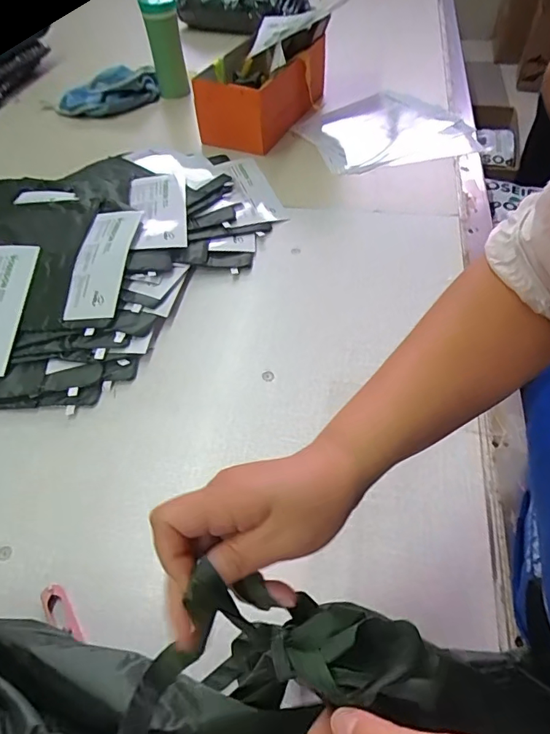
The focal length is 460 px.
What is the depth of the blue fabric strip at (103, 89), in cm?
94.4
